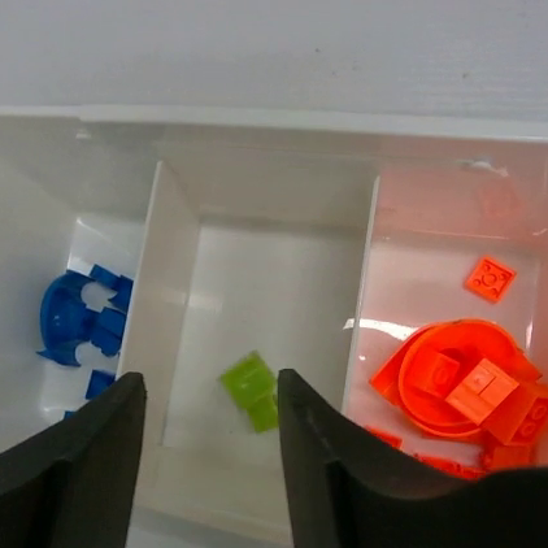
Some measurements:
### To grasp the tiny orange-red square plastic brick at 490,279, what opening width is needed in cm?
About 1.6 centimetres.

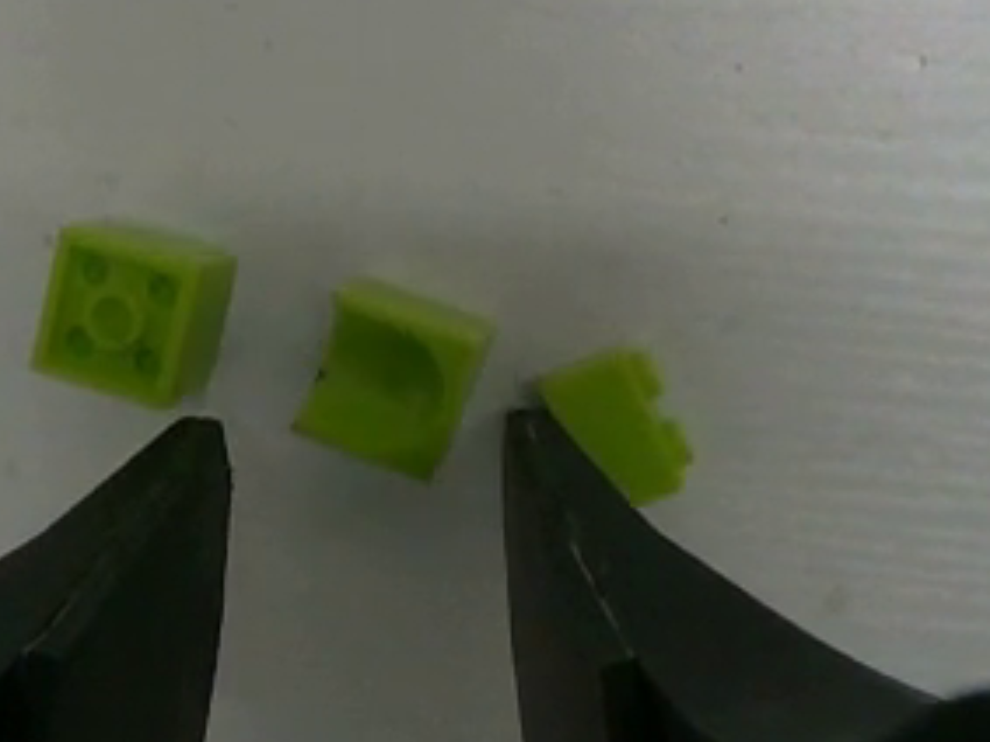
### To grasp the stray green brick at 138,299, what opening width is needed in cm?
About 2.0 centimetres.

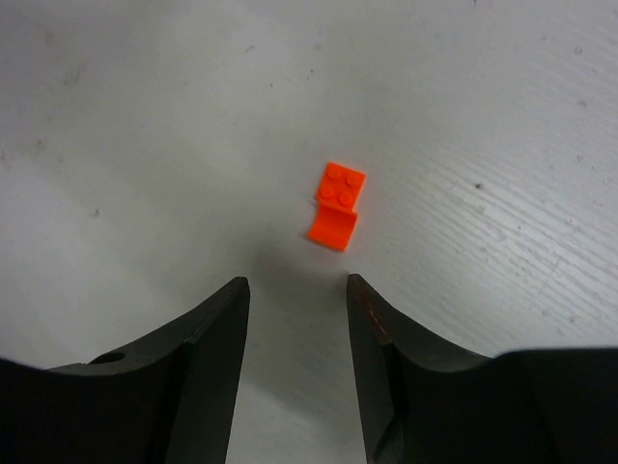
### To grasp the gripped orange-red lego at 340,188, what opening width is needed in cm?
About 1.4 centimetres.

